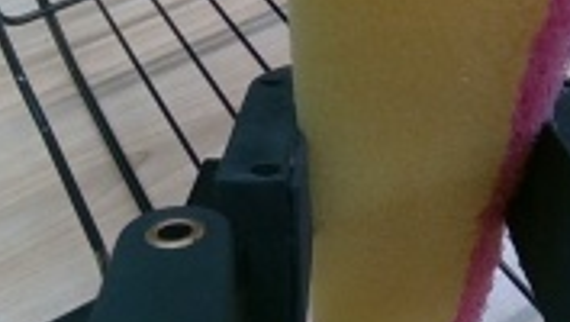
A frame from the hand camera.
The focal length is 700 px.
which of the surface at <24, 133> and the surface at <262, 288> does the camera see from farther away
the surface at <24, 133>

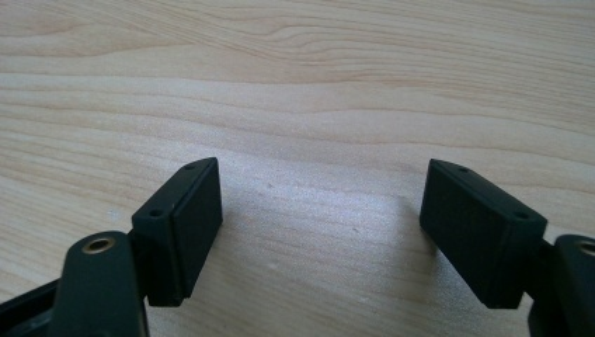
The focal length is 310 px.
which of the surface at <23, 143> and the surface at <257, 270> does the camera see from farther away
the surface at <23, 143>

